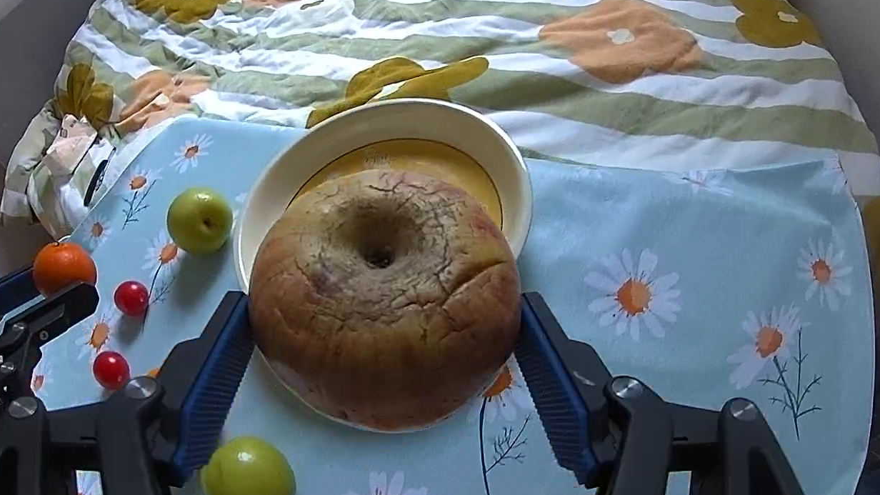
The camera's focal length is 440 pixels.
If the wrinkled brownish apple and the large orange located at (63, 261) swapped places, on which side of the large orange located at (63, 261) would the wrinkled brownish apple then be in the image, left or right?
left
Which direction, left or right, should a viewer glance to move from the large orange located at (63, 261) over to the wrinkled brownish apple in this picture?
right
Cutting a taut straight cable from the camera to each object, which object, the wrinkled brownish apple or the large orange located at (63, 261), gets the longer cable?
the large orange
